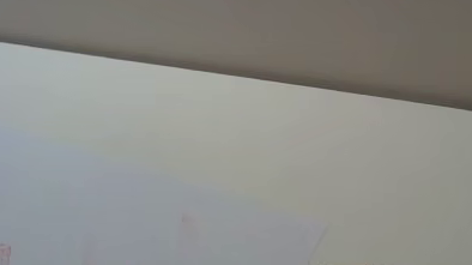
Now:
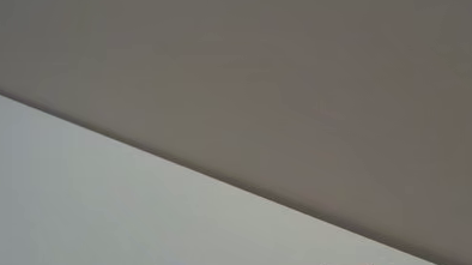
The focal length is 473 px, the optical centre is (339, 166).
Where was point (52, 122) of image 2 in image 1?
out of view
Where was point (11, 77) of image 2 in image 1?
out of view
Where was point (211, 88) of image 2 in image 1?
out of view
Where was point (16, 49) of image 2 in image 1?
out of view
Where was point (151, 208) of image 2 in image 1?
out of view
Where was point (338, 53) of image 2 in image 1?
out of view
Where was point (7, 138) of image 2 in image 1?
out of view
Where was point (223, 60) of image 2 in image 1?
out of view
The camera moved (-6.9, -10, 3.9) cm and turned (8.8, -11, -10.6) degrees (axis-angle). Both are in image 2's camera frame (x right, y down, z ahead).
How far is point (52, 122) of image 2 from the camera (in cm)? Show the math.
In image 1: out of view, so can't triangulate
Depth ≈ 50.4 cm
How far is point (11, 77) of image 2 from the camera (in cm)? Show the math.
In image 1: out of view, so can't triangulate
Depth ≈ 57.6 cm
